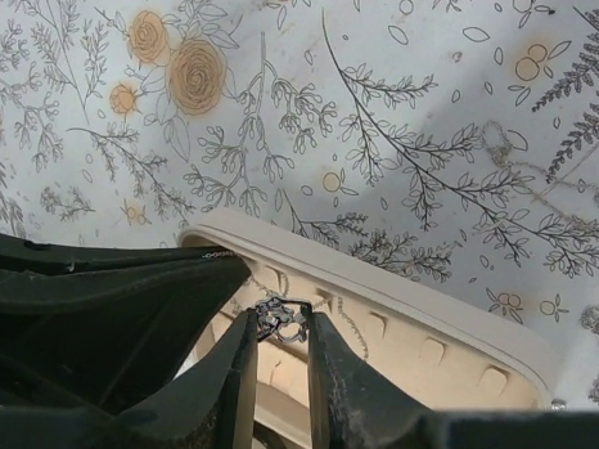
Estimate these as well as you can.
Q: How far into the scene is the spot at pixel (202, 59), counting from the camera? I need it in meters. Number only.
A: 0.268
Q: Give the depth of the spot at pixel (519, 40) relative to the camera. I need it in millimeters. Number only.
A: 198
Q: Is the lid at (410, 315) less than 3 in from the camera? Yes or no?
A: No
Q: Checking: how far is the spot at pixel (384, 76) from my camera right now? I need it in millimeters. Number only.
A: 224
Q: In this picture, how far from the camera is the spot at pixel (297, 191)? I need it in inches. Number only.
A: 9.9
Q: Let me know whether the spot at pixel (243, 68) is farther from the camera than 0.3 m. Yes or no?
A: No
